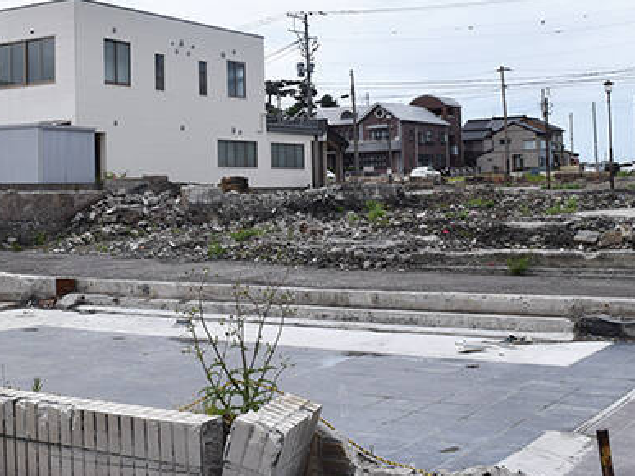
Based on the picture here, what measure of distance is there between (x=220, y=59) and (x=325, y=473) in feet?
124

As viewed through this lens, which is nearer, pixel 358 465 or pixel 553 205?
pixel 358 465

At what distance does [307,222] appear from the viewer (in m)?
21.3

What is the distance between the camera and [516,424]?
5.57m

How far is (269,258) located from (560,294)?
6.69 metres

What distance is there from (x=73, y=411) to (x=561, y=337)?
19.4 feet

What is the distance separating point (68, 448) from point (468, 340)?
5.46m

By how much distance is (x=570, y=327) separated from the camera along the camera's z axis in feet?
29.1

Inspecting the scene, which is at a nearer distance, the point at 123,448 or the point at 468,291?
the point at 123,448

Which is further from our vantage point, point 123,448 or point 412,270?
point 412,270

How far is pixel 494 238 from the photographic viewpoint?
17.5 m

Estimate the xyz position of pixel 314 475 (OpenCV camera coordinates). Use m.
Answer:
(-0.02, 1.10, 4.15)

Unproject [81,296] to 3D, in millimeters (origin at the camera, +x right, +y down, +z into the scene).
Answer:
(-3214, 795, 11551)

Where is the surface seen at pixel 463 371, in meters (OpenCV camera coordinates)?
(1.16, 1.06, 7.19)

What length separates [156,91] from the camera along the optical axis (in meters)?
36.6

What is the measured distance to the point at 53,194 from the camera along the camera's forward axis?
21527mm

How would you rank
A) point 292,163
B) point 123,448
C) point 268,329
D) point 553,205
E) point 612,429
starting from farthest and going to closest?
point 292,163, point 553,205, point 268,329, point 612,429, point 123,448

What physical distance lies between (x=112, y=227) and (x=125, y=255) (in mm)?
3750

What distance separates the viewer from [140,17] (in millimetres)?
35680

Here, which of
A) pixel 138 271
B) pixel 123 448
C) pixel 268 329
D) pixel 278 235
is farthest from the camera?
pixel 278 235

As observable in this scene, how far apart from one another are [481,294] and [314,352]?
2482mm

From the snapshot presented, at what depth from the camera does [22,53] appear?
111 feet

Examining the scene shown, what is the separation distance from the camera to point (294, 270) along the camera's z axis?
14.6 metres
